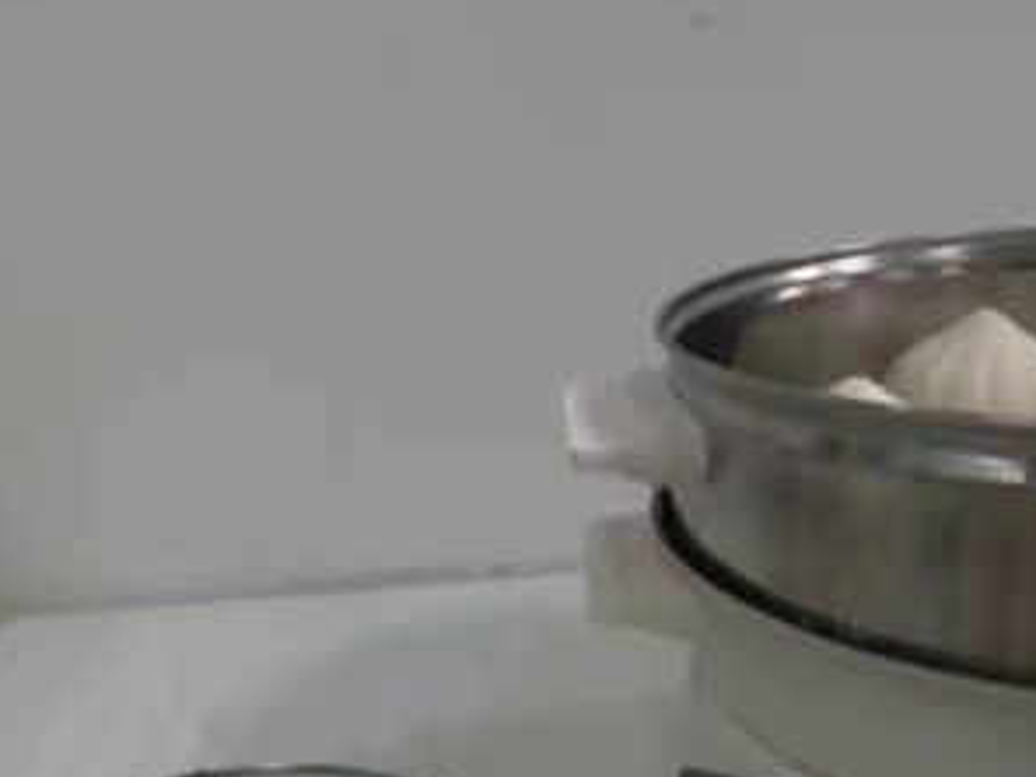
**How wide must the gripper open to fit around the cream-white handle at pixel (x=635, y=432)?**
4.6 centimetres

**Please tell me the depth of the cream-white handle at pixel (x=635, y=432) as seen from the camera.**
39.0 centimetres

